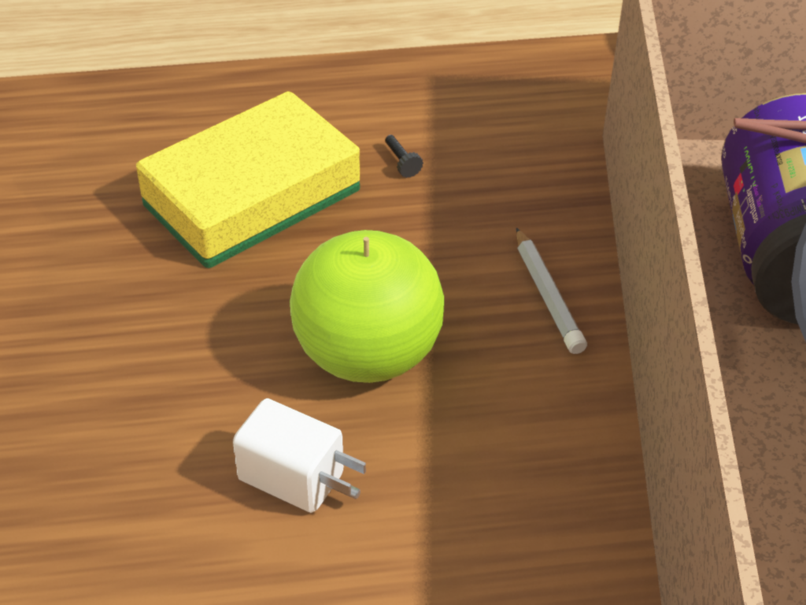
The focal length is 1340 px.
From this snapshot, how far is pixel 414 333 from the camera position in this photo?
0.597 meters

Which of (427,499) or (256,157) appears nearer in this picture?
(427,499)

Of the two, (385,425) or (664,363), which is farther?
(385,425)

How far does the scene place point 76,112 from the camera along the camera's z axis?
0.773 meters

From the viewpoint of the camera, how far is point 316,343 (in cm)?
60.0

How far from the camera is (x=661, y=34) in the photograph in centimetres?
70.5

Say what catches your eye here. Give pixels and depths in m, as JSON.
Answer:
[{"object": "sponge", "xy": [249, 178], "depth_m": 0.688}, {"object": "plug", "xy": [292, 456], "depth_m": 0.563}]

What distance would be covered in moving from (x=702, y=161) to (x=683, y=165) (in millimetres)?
11

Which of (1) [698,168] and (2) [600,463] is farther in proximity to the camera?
(1) [698,168]

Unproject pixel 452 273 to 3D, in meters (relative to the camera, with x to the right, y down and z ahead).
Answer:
(0.025, -0.015, 0.684)

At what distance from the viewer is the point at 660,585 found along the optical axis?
0.555 meters

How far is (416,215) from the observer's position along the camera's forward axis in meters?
0.714

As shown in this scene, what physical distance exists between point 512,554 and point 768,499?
117mm

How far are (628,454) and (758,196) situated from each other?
141 millimetres

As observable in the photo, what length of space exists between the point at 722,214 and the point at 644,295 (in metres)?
0.125

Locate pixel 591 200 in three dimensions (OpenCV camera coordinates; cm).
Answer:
(10.2, -5.5, 72.4)

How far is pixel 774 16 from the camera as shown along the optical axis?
2.281ft

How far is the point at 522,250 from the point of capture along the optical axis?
687 millimetres
